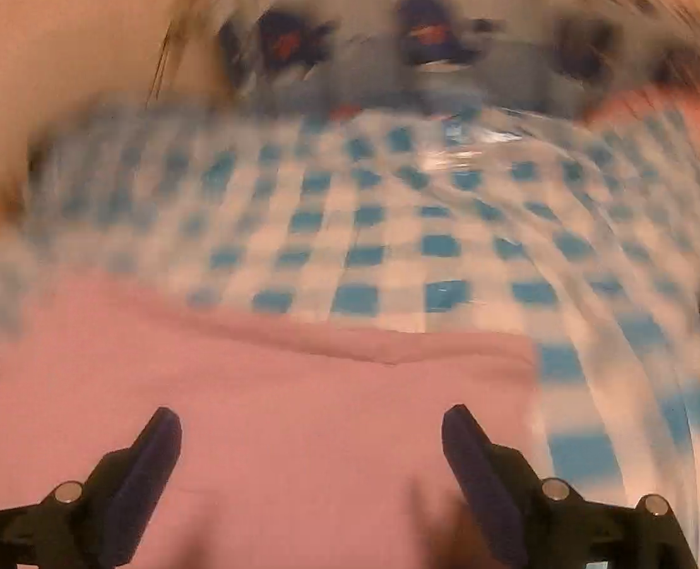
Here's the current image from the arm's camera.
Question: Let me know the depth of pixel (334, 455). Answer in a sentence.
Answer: Looking through the camera, pixel (334, 455) is about 10.6 inches away.

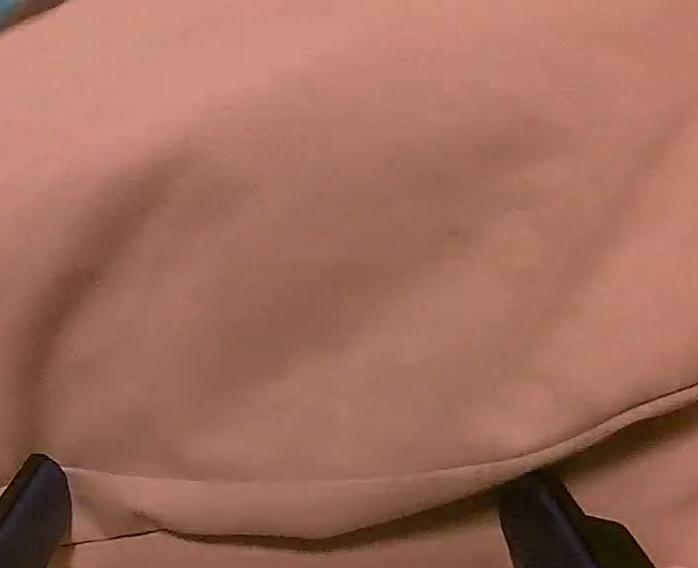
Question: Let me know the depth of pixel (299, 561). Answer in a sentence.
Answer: Looking through the camera, pixel (299, 561) is about 4.1 inches away.

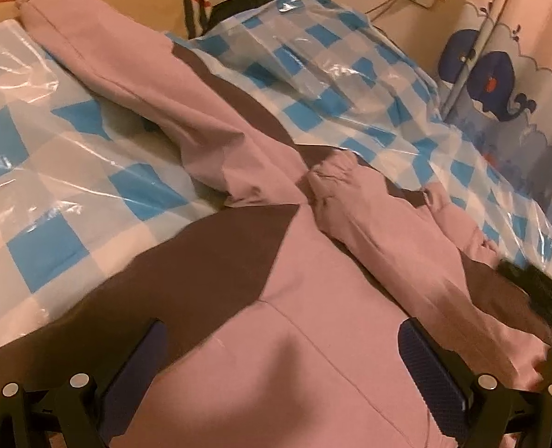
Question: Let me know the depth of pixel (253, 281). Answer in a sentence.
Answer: Looking through the camera, pixel (253, 281) is about 8.5 inches away.

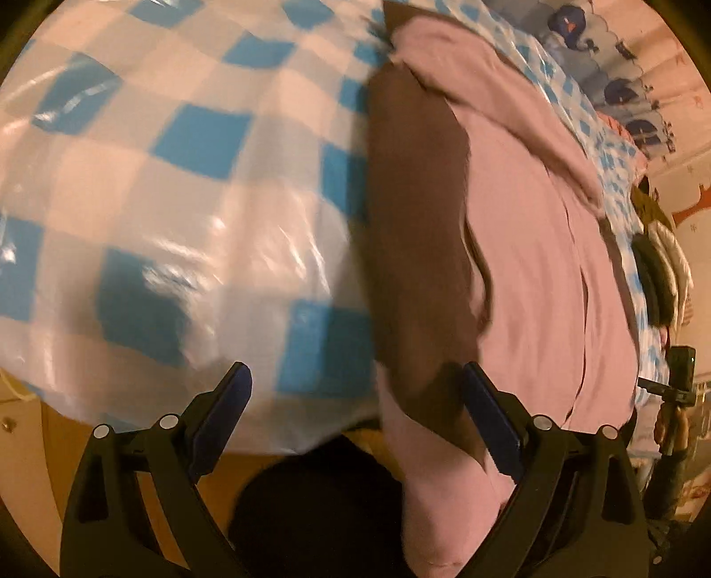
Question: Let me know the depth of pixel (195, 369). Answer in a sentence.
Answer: Looking through the camera, pixel (195, 369) is about 4.4 inches away.

